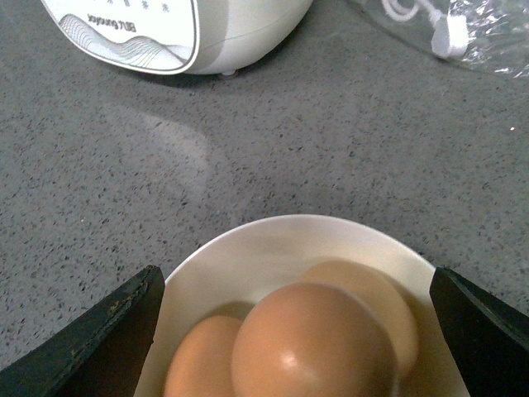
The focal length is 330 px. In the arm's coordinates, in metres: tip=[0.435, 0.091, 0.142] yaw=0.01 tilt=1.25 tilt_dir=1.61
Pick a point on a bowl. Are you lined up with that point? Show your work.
Bowl: pixel (263, 255)
Where the gripper would land if lowered straight down: (292, 348)
Gap right in the picture ~ -0.011 m
Gap up in the picture ~ 0.025 m
Picture right, in the arm's axes = (cos(yaw), sin(yaw)) = (cos(0.01), sin(0.01)) = (1.000, 0.010)
Picture up, in the arm's axes = (-sin(yaw), cos(yaw)) = (-0.010, 1.000)
Move = gap right * picture right + gap up * picture up = -0.011 * (1.000, 0.010) + 0.025 * (-0.010, 1.000) = (-0.011, 0.025) m
New position = tip + move = (0.435, 0.091) + (-0.011, 0.025) = (0.424, 0.116) m
Length of the move = sqrt((-0.011)**2 + 0.025**2) = 0.027 m
Lined up (within 0.02 m)? 0.027 >= 0.02, so no
